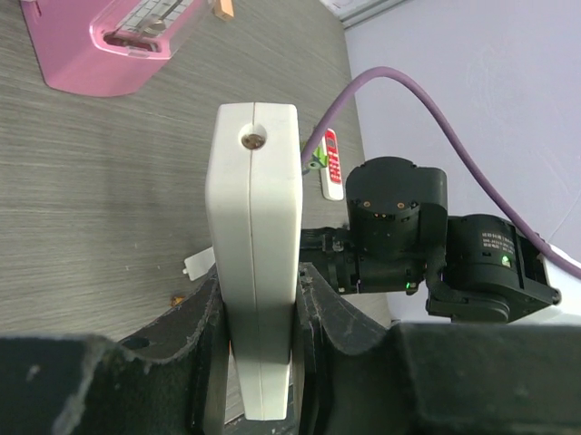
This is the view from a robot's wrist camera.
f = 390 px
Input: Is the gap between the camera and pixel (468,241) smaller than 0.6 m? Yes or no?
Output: yes
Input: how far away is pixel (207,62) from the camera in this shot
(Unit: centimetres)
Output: approx. 48.7 cm
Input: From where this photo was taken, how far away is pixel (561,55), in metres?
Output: approx. 0.735 m
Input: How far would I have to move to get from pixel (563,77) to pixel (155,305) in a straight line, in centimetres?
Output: approx. 80.2 cm
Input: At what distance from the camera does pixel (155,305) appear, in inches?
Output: approx. 14.3 in
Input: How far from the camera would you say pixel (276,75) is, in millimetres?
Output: approx. 625 mm
